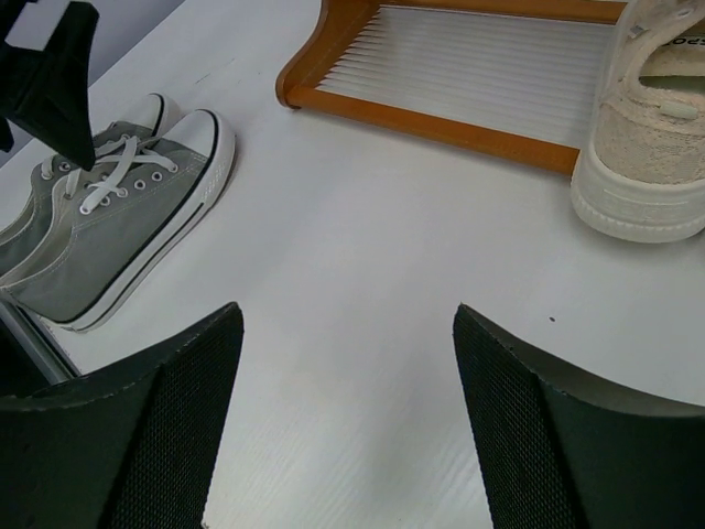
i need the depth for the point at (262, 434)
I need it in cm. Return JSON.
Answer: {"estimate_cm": 29.3}
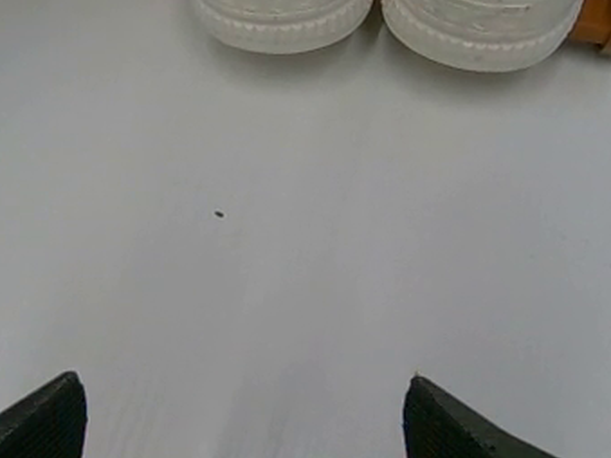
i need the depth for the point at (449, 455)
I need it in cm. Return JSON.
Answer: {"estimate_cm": 11.2}
